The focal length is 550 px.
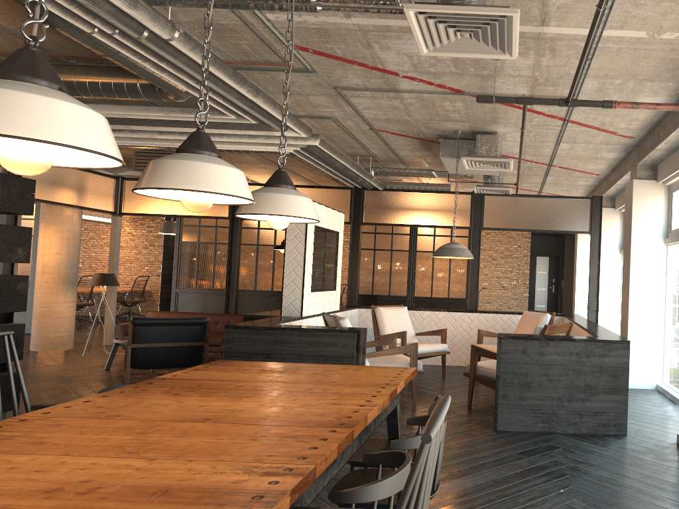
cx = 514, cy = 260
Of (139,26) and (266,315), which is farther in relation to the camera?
(266,315)

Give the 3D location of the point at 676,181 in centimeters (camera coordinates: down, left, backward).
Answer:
(-97, -198, -679)

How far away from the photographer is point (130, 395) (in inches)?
88.4

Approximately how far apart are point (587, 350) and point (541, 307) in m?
11.5

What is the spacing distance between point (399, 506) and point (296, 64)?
4.61 meters

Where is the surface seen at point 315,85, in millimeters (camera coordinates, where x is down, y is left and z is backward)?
(-1669, 1906, -5283)

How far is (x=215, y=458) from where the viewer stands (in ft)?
5.06

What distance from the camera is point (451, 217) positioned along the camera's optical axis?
9.07 metres

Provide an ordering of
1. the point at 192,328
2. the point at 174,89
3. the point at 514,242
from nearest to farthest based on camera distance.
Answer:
1. the point at 174,89
2. the point at 192,328
3. the point at 514,242

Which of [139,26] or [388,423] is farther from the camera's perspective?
[139,26]

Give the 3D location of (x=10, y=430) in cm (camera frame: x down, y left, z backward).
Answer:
(53, 157, -172)

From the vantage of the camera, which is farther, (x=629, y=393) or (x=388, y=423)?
(x=629, y=393)

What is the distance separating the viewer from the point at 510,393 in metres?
4.81

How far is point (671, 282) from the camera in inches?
272

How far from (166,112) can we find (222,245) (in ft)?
18.0

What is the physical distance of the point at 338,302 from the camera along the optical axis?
23.8ft

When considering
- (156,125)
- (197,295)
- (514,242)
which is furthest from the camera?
(514,242)

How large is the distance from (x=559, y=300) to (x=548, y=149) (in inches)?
369

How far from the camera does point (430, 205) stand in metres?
9.08

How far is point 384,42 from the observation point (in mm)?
4237

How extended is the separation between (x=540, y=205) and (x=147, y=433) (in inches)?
302

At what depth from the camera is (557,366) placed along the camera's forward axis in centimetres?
482

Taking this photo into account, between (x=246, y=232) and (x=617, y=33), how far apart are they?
27.6 ft
